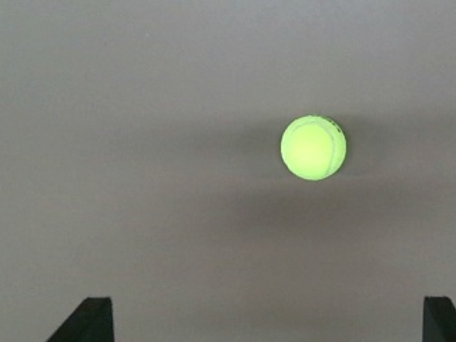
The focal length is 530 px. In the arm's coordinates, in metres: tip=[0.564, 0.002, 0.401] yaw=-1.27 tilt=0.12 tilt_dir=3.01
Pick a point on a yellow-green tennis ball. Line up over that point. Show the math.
Yellow-green tennis ball: at (312, 143)
Where the gripper would land: (312, 92)
Gap right in the image ≈ 0.002 m
Gap up in the image ≈ -0.033 m
Image right, in the arm's axes = (cos(yaw), sin(yaw)) = (cos(-1.27), sin(-1.27)) = (0.296, -0.955)
Image up, in the arm's axes = (-sin(yaw), cos(yaw)) = (0.955, 0.296)
Move = gap right × image right + gap up × image up = 0.002 × (0.296, -0.955) + (-0.033) × (0.955, 0.296) = (-0.031, -0.012) m
New position = tip + move = (0.564, 0.002) + (-0.031, -0.012) = (0.533, -0.010) m
Length of the move = √((-0.031)² + (-0.012)²) = 0.033 m
Lined up before moving (within 0.02 m)? 0.033 ≥ 0.02, so no
